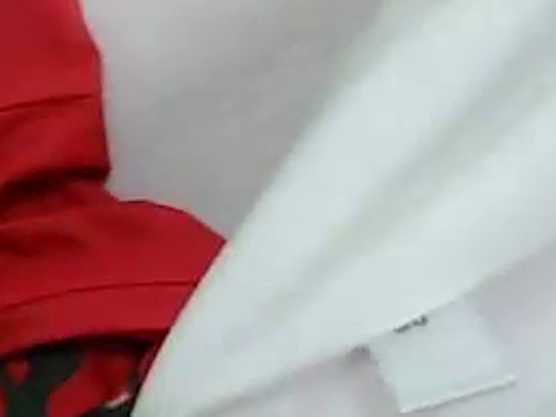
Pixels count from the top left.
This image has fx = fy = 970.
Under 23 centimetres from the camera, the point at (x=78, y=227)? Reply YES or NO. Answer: NO
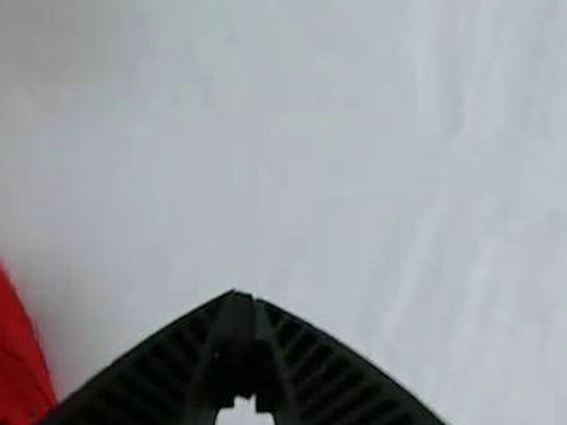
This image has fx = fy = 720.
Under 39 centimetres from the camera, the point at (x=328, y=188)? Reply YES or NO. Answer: YES
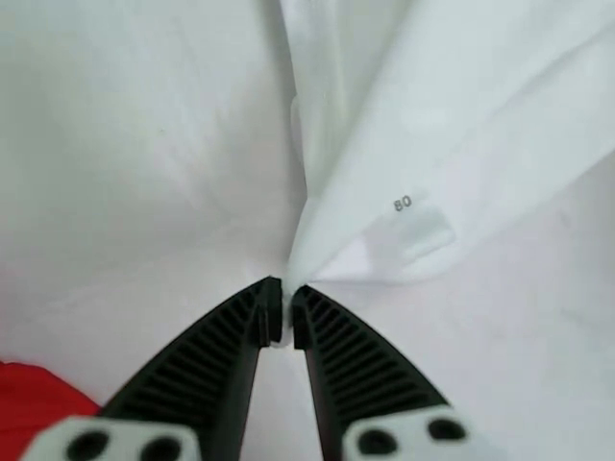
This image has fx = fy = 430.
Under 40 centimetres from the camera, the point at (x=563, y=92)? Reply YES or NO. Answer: YES
